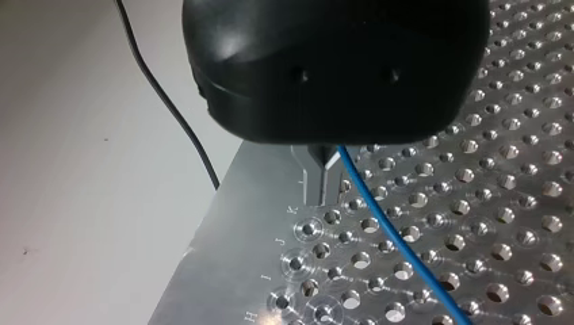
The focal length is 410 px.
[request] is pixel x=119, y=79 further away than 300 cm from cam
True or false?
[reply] False
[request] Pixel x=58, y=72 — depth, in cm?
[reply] 155.3 cm
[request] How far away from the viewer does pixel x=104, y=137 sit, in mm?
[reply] 1292 mm
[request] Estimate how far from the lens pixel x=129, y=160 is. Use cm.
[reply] 121.0 cm
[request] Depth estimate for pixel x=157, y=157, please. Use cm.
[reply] 119.1 cm
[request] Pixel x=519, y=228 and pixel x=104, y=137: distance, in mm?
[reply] 1305 mm
